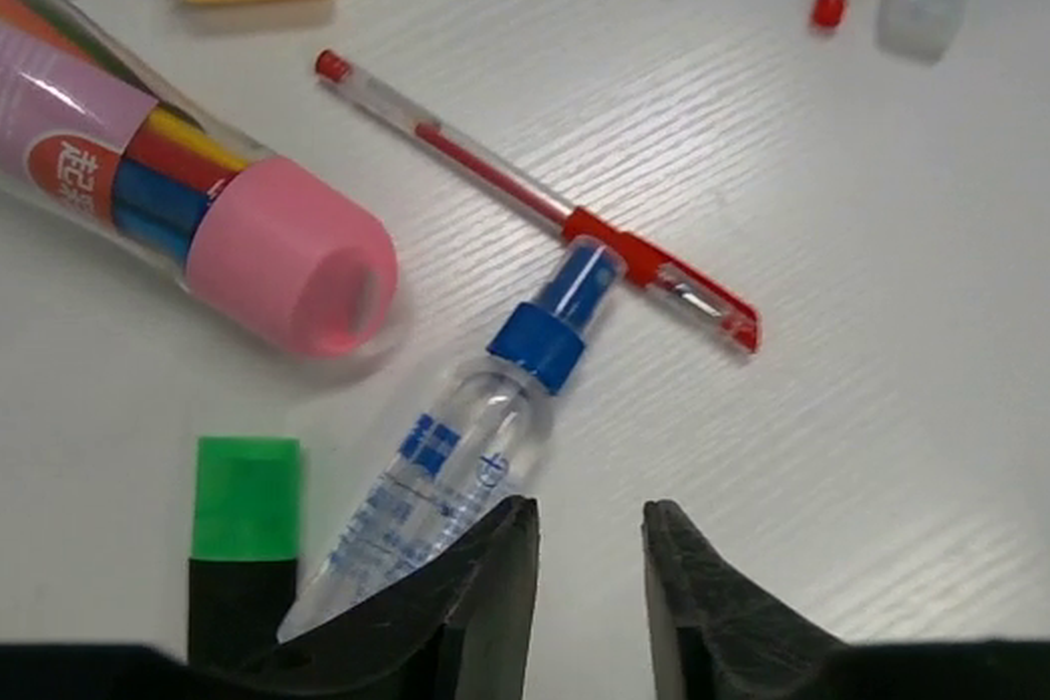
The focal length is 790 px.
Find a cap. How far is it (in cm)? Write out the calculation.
Pixel: (290, 256)
Endpoints: (255, 330), (339, 195)
Apparent size = sqrt((339 - 255)**2 + (330 - 195)**2) = 159 px
Real size ~ 3.9 cm
Distance = focal length * real size / apparent size = 790 * 3.9 / 159 = 19.4 cm
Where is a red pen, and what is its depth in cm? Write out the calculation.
Pixel: (660, 274)
Endpoints: (318, 57), (760, 337)
Apparent size = sqrt((760 - 318)**2 + (337 - 57)**2) = 523 px
Real size ~ 14.6 cm
Distance = focal length * real size / apparent size = 790 * 14.6 / 523 = 22.1 cm
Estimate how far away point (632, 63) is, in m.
0.23
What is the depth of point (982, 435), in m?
0.24
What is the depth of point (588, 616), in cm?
22.1
